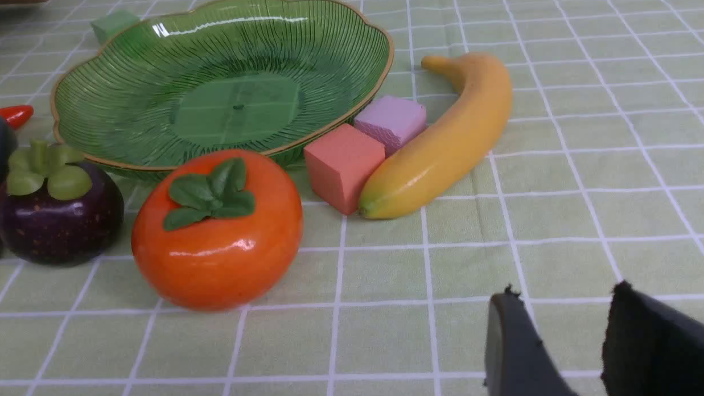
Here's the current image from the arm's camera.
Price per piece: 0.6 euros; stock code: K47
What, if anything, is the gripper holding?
Nothing
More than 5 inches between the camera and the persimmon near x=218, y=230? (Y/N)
Y
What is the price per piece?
0.6 euros
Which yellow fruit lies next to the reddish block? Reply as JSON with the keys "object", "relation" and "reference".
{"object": "banana", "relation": "next to", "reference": "reddish block"}
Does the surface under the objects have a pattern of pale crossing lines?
Yes, pale lines cross the surface in a grid.
